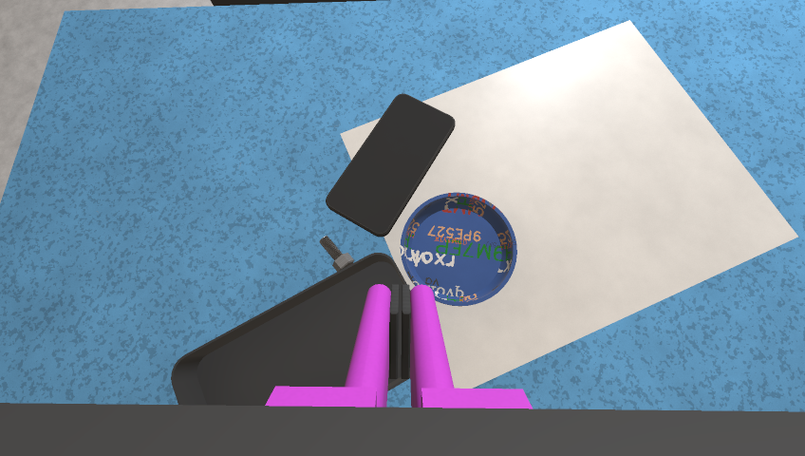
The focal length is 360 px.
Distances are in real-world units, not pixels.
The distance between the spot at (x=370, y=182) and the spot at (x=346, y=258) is 76 millimeters.
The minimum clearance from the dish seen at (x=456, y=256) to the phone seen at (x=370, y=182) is 14 millimeters.
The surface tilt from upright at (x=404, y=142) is 90 deg.
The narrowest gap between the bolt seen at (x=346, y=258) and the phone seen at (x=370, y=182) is 23 millimeters.
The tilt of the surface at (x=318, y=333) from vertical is 90 deg.
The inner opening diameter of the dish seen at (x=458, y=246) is 92 millimeters.
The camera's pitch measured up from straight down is 16 deg.
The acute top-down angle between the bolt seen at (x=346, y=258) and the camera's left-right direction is 49 deg.
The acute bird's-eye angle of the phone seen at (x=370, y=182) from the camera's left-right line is 59 deg.
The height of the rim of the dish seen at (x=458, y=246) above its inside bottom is 17 millimeters.
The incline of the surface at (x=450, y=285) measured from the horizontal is 0 deg.
